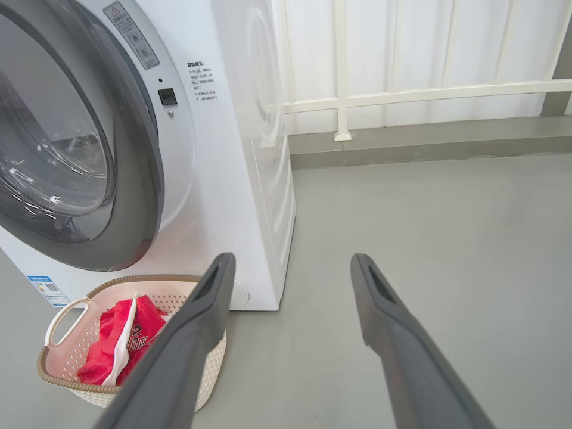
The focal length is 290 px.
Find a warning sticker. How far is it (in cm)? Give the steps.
Location: (43, 283)
Edges: (37, 276), (64, 306)
Apparent size = √((64 - 37)² + (306 - 276)²) = 40 px
Physical size ≈ 10.1 cm
Depth = focal length · physical size / apparent size = 290 · 10.1 / 40 = 73.2 cm
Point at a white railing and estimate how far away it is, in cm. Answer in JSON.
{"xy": [512, 87], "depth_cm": 114.7}
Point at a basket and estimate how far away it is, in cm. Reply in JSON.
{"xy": [168, 289], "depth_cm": 62.9}
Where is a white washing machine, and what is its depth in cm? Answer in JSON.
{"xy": [160, 72], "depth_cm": 40.2}
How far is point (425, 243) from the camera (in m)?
0.813
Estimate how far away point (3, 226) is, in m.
0.549
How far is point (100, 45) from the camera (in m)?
0.336
